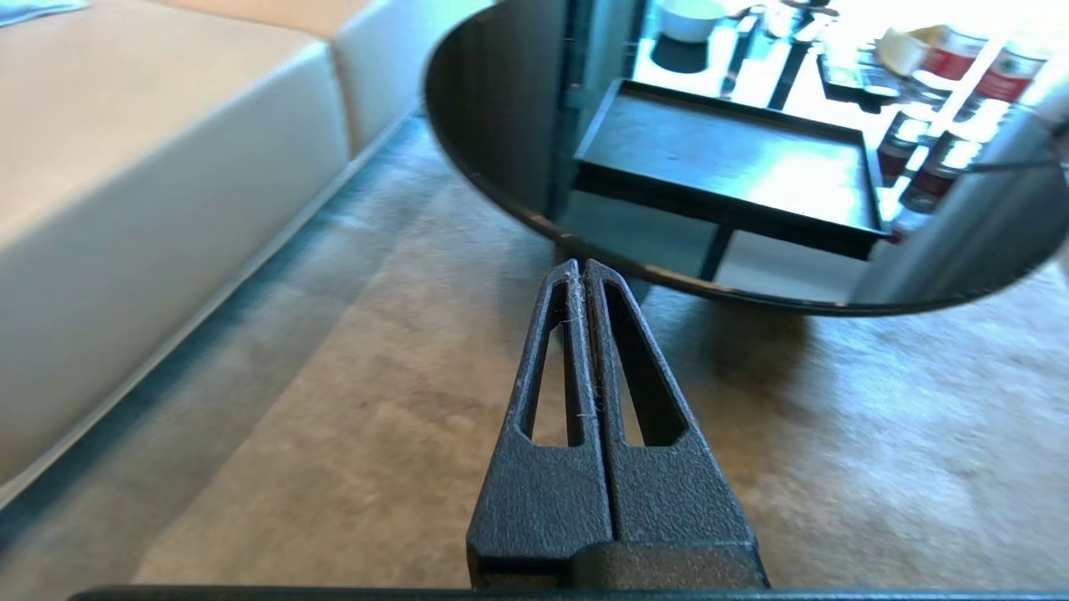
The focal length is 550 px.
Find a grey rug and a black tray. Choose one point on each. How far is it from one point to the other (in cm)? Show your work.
Grey rug: at (280, 468), depth ≈ 84.4 cm
Black tray: at (755, 169), depth ≈ 68.7 cm
Gap across the image ≈ 79.1 cm
Depth gap = 84.4 - 68.7 = 15.7 cm
Distance = √(gap across the image² + depth gap²) = √(79.1² + 15.7²) = 80.6 cm
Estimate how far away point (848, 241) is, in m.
0.612
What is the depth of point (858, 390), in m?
1.017
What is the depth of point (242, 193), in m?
0.885
